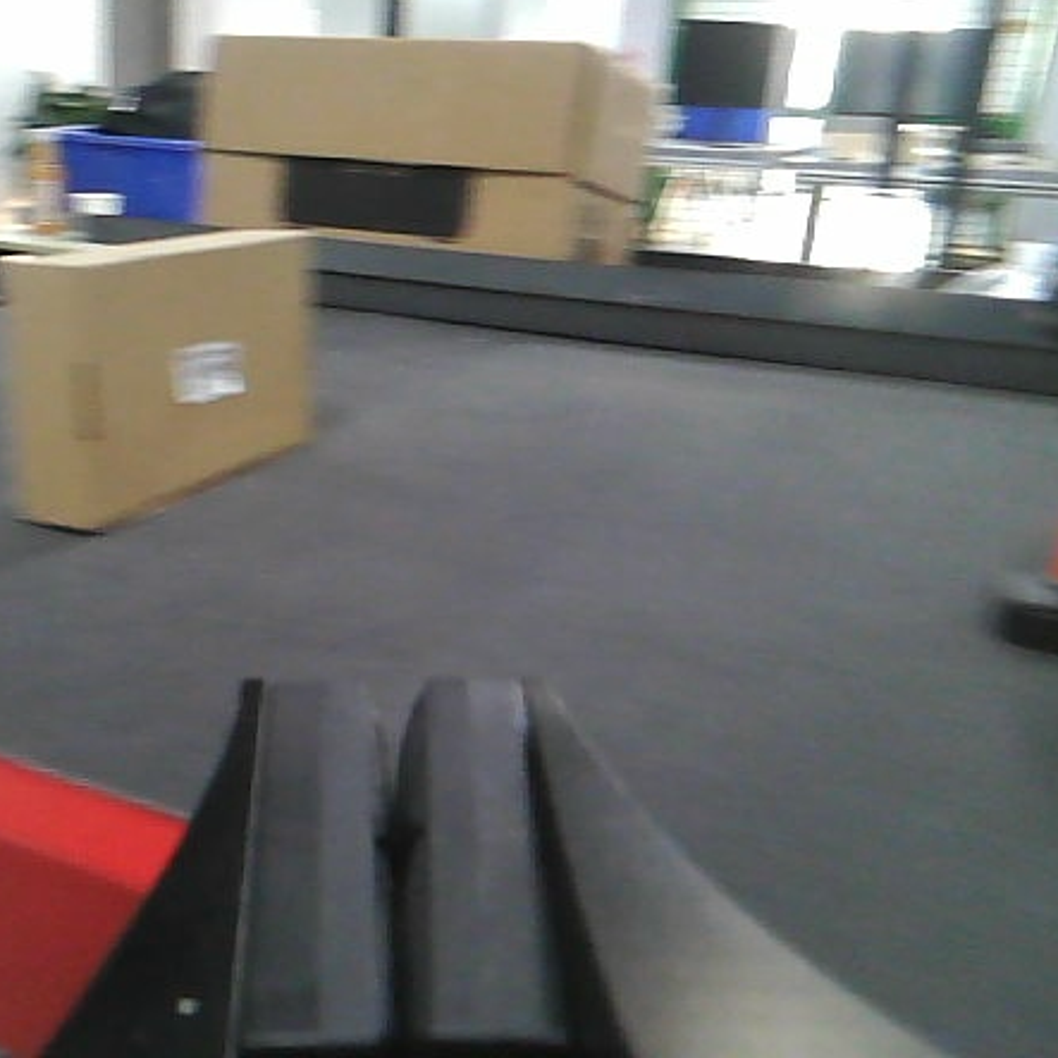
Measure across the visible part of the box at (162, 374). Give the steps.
Real size ≈ 14.8 cm
Edge pixels: (151, 241), (173, 500)
Size in the image = √((173 − 151)² + (500 − 241)²) = 260 px
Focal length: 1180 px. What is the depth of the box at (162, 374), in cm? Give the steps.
Distance = focal length × real size / size in the image = 1180 × 14.8 / 260 = 67.2 cm
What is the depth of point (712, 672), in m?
0.500
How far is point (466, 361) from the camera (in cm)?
101.5
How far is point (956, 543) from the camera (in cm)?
64.5
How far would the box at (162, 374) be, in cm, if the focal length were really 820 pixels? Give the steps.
Distance = focal length × real size / size in the image = 820 × 14.8 / 260 = 46.7 cm
